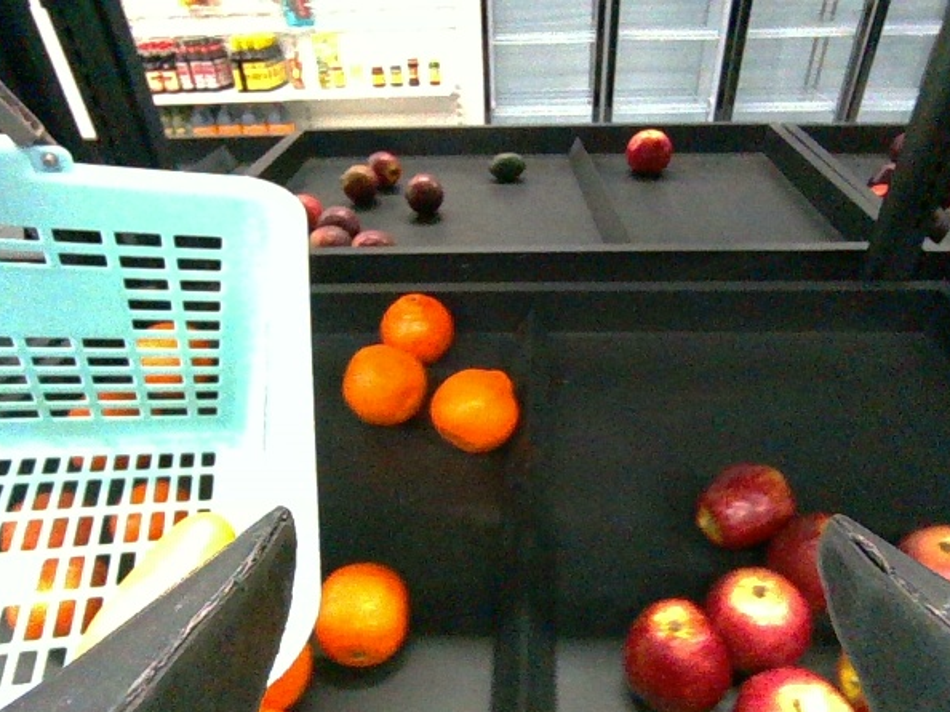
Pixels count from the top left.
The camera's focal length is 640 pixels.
The vertical direction in the image that takes the gripper away from the orange at [363, 604] is up.
Left/right direction to push the basket at [154, 340] to the orange at [363, 604]: right.
Looking at the image, the basket at [154, 340] is positioned relative to the orange at [363, 604] in this vertical direction: up.
